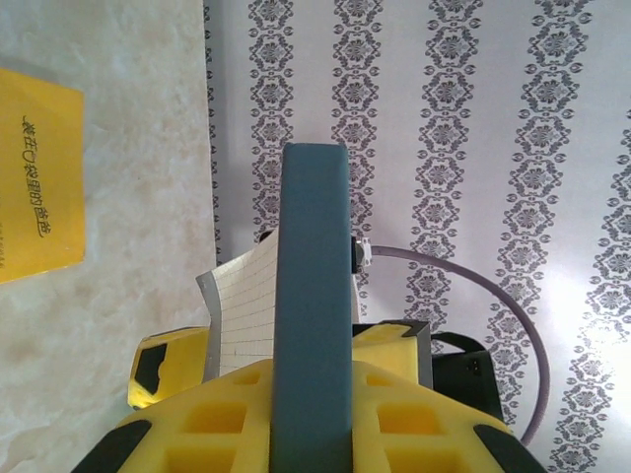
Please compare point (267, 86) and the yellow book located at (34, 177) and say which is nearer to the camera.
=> the yellow book located at (34, 177)
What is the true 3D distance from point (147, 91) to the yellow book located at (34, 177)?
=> around 7.4 inches
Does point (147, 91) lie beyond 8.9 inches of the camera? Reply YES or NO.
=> YES
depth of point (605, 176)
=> around 21.3 inches
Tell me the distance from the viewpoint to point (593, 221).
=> around 22.1 inches
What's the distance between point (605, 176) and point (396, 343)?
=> around 22.3 inches
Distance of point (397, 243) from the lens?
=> around 25.0 inches
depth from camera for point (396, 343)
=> around 5.7 inches
